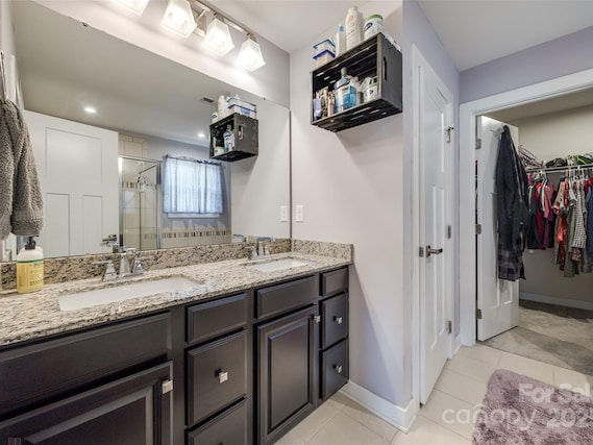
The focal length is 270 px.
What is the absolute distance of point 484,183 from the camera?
95.4 inches

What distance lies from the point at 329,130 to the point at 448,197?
3.62 ft

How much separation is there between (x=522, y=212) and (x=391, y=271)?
1.79 meters

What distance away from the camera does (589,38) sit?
1851 millimetres

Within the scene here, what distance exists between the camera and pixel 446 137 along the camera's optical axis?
6.80ft

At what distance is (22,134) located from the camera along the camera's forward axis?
76cm

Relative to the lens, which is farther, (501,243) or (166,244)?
(501,243)

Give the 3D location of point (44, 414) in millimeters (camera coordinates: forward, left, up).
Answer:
(702, 675, -513)

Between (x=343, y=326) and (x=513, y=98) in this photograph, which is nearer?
(x=343, y=326)

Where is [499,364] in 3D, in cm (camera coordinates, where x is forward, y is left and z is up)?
(209, -158, -110)

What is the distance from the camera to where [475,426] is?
148 centimetres

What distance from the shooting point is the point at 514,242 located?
242 cm

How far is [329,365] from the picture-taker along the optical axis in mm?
1600

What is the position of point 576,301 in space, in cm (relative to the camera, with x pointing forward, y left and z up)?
(326, -338, -96)

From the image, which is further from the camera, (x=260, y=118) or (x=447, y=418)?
(x=260, y=118)

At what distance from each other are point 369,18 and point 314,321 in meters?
1.62

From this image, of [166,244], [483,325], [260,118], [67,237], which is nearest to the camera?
[67,237]

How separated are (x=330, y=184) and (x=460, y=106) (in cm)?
155

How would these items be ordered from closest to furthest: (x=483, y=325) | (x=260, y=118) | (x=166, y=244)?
1. (x=166, y=244)
2. (x=260, y=118)
3. (x=483, y=325)

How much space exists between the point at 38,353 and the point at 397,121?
68.0 inches

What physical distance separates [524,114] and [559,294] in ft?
7.47

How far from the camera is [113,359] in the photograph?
818 mm

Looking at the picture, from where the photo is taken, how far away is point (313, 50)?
194cm
